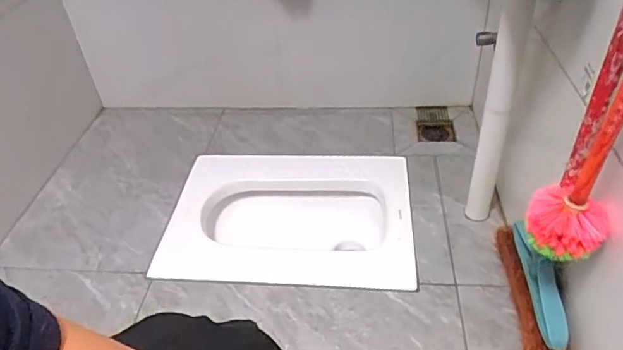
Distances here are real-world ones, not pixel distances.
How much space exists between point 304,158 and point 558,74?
1.913 feet

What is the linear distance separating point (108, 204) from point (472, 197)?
0.868 m

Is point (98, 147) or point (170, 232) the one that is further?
point (98, 147)

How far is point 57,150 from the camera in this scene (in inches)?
52.00

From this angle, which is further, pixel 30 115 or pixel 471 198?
pixel 30 115

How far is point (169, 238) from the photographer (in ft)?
3.486

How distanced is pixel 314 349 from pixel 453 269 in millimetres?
316

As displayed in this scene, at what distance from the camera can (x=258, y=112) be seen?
144.2 cm

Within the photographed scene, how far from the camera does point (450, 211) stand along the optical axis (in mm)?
1073

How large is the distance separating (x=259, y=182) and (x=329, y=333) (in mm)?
439

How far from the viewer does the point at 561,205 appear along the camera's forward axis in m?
0.612

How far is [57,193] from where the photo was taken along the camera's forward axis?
4.134 ft

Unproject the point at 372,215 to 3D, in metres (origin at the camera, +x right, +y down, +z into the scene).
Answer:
(0.149, 0.100, 1.211)

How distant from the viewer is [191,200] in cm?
120.4

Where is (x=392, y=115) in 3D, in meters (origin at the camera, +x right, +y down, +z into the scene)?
(0.220, -0.160, 1.339)

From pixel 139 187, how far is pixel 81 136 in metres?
0.260

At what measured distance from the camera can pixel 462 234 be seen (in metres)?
1.025

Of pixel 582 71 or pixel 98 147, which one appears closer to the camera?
pixel 582 71

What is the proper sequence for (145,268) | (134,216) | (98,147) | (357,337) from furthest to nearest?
(98,147) → (134,216) → (145,268) → (357,337)

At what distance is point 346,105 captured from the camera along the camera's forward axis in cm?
136.6

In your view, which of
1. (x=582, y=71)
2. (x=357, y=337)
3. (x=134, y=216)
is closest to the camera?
(x=582, y=71)

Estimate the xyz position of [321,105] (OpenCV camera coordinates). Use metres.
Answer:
(0.027, -0.194, 1.372)

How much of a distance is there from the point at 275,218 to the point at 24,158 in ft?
2.189
